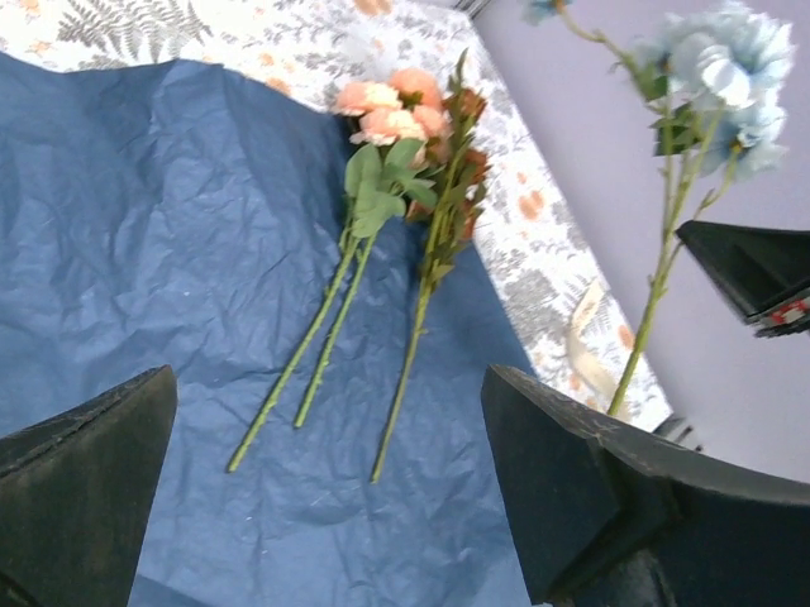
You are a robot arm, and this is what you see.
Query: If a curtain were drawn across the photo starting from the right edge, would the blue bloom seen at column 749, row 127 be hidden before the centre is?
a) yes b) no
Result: a
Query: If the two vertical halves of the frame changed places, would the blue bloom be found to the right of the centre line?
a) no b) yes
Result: a
